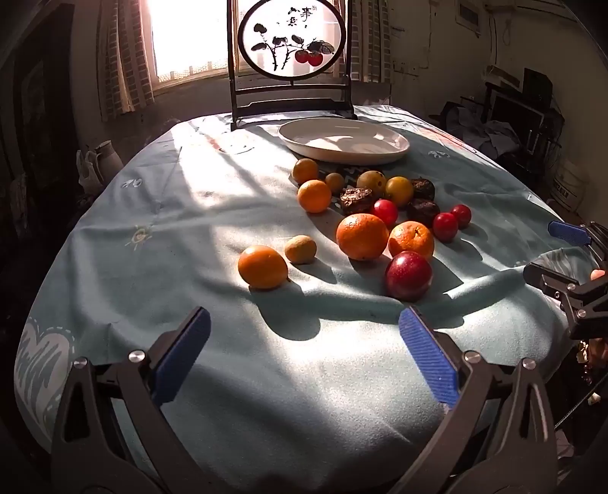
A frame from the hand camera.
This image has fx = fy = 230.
Horizontal centring check: should the apple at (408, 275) move left or right, with the camera held still?
left
Tell me whether the apple is left or right of the pale blue cloth at (304, 390) in the image.
right
In the robot's view, is the pale oval fruit at (300, 249) wider than 1.7 cm? True or false?
True
Which vertical direction in the image is the apple from the pale blue cloth at (304, 390)? Answer up or down.
up
For a robot that picked up the apple, which way would it carry it to reach the pale oval fruit at (300, 249), left or right in the frame?
left
In comparison to the pale oval fruit at (300, 249), how is the white plate at (334, 139) placed relative to the camera: farther or closer?
farther
Quick one: is the white plate at (334, 139) farther from the lens than the apple, or closer?
farther
